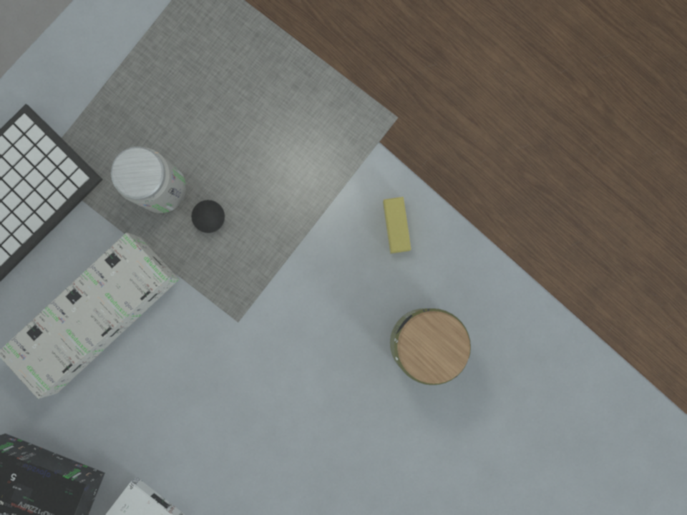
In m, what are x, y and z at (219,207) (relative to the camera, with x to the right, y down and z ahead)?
(-0.147, -0.060, 1.057)

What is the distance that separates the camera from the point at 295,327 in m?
1.078

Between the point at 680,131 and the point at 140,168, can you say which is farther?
the point at 680,131

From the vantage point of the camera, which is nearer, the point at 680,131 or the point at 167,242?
the point at 167,242

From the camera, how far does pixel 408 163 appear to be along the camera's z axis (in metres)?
1.908

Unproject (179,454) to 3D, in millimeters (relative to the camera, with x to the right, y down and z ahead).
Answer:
(-196, 236, 1070)

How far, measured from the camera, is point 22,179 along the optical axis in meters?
1.075

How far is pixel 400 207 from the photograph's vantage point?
105.8 cm

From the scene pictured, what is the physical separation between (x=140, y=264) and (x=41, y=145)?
203 mm

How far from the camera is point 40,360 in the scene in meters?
1.008

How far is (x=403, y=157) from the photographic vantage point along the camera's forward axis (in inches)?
75.16

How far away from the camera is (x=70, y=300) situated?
1012 millimetres

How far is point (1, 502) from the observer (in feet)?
3.258

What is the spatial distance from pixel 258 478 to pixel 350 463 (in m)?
0.111

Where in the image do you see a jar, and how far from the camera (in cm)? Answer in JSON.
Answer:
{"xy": [148, 179], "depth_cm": 95.9}

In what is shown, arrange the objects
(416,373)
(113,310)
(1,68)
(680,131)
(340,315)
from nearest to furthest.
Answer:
(416,373)
(113,310)
(340,315)
(1,68)
(680,131)

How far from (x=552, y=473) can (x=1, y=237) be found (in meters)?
0.714

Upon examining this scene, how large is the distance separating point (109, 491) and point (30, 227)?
0.328 m

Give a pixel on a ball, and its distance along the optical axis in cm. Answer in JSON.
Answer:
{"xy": [207, 216], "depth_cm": 104.5}
